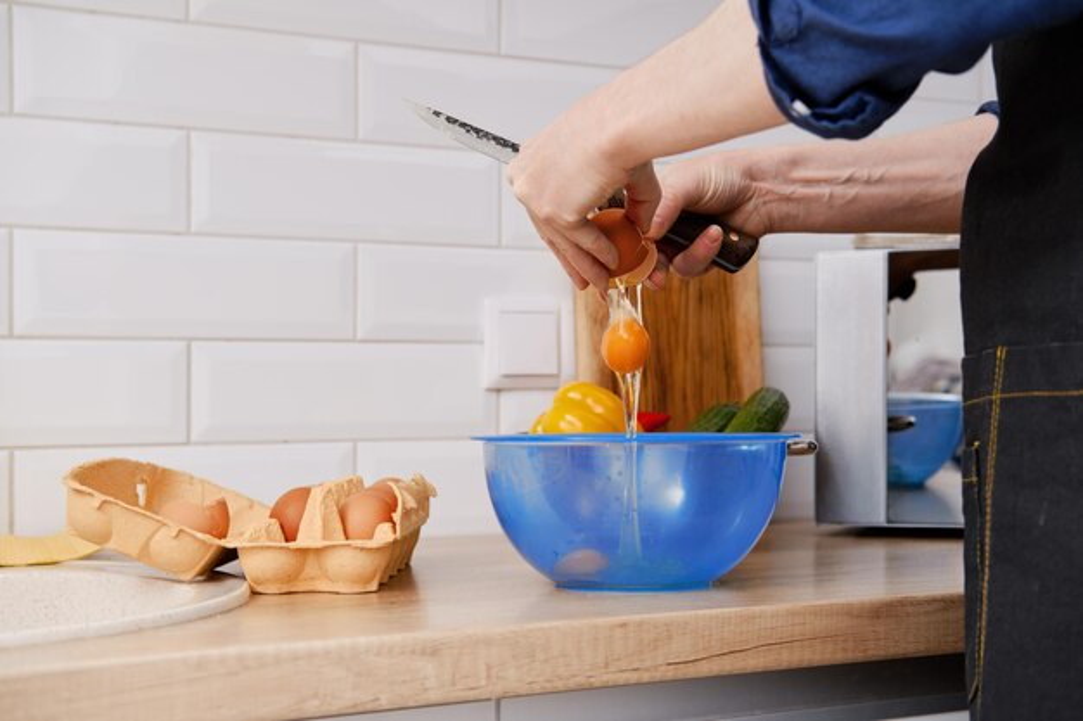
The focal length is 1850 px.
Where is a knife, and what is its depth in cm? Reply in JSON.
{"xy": [666, 242], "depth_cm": 145.6}
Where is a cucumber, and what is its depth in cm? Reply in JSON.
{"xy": [762, 412], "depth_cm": 167.1}
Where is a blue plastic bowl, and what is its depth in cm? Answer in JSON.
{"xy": [640, 510], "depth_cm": 135.3}
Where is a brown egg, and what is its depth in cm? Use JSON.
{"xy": [627, 246], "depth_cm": 134.6}
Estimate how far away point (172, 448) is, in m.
1.65
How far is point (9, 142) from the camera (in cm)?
159.9
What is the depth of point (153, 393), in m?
1.65
